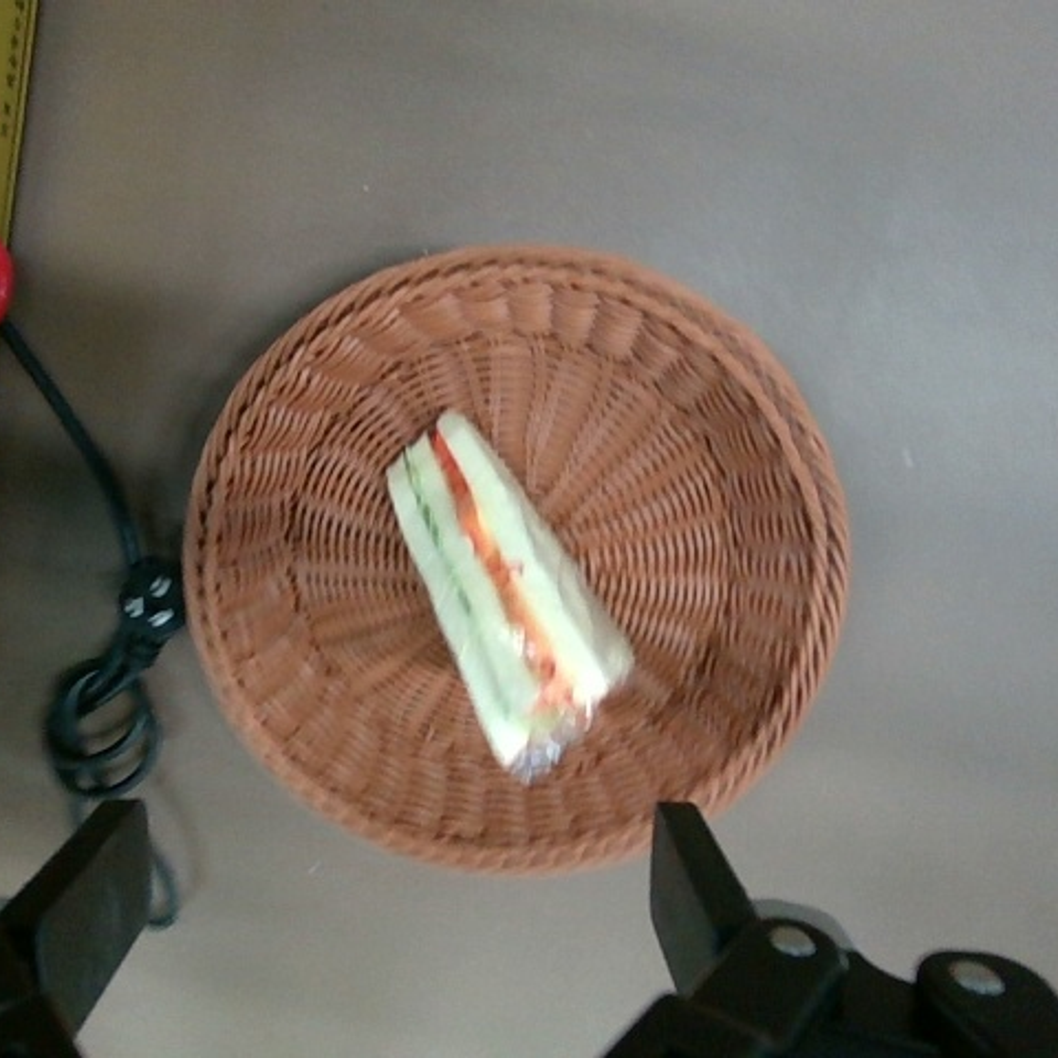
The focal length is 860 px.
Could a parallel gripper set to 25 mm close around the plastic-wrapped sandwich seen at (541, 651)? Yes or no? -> no
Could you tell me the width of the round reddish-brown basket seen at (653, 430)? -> 288 mm
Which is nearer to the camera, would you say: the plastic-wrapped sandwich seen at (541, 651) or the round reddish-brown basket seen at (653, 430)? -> the plastic-wrapped sandwich
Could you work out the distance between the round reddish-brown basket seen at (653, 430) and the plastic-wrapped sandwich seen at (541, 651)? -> 133 mm
